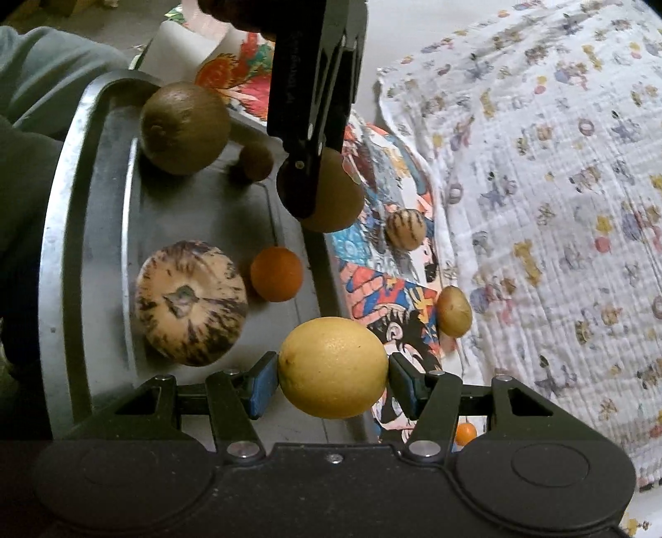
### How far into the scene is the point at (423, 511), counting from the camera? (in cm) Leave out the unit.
3.8

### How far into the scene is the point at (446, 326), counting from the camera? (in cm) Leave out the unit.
40.6

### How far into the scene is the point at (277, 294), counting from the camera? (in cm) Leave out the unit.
18.3

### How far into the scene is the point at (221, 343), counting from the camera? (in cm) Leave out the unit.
11.4

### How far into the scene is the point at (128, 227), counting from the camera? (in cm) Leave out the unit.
13.4

